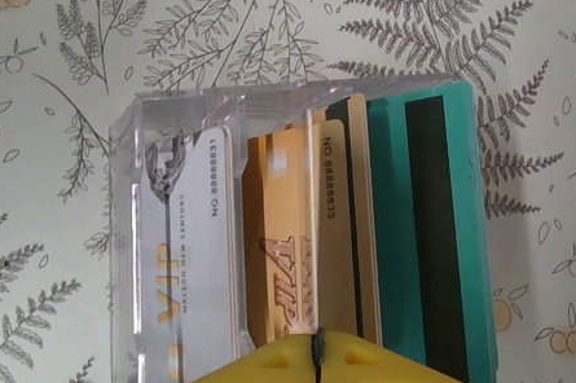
[request] In gripper coordinates, how is the teal credit card at (427, 186) offset from the fingertips? (Unit: inches)
[reply] It needs 1.4 in to the right, 0.1 in up and 2.6 in forward.
